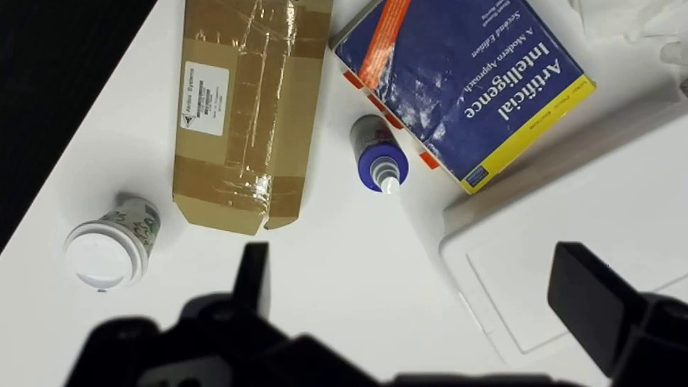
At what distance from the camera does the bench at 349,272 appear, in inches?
Estimated at 28.0 inches.

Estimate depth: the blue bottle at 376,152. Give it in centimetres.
The depth is 51.1 centimetres.

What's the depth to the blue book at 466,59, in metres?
Depth: 0.592 metres.

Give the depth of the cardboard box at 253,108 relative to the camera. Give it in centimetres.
Depth: 56.8 centimetres.

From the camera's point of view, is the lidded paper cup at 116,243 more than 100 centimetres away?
no

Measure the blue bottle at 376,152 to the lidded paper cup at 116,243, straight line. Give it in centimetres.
Somewhere around 29.3 centimetres.

